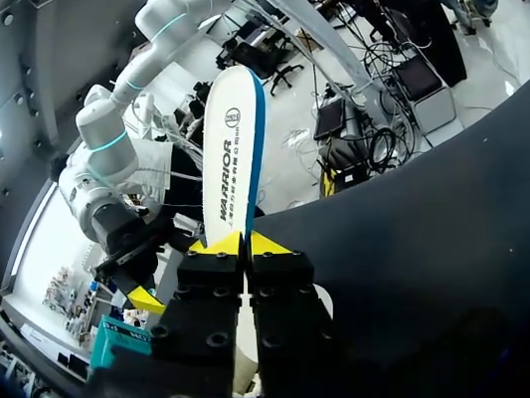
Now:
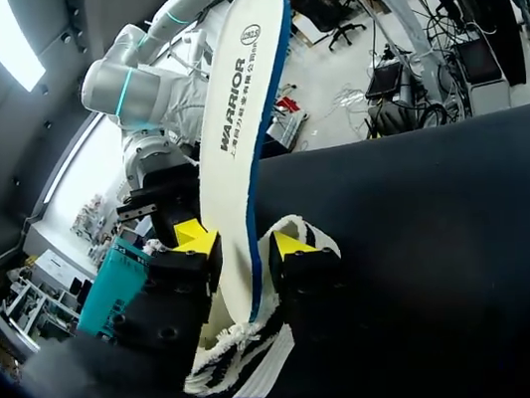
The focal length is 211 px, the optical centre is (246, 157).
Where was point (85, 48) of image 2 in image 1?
[36, 111]
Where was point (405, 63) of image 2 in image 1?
[347, 97]
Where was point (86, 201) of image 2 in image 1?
[53, 274]
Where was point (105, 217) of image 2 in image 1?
[76, 289]
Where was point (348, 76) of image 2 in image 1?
[293, 118]
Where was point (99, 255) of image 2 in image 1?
[78, 328]
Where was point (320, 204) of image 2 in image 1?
hidden
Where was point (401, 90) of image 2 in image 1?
[347, 124]
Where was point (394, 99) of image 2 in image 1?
[342, 136]
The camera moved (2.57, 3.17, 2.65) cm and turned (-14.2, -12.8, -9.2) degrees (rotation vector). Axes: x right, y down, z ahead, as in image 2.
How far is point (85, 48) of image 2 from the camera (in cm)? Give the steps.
Match in image 1: (36, 111)
Lens distortion: too large to triangulate
Depth by eye ≈ 230.5 cm
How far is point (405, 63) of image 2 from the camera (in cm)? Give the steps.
Match in image 1: (347, 97)
Lens distortion: too large to triangulate
Depth by eye ≈ 77.5 cm
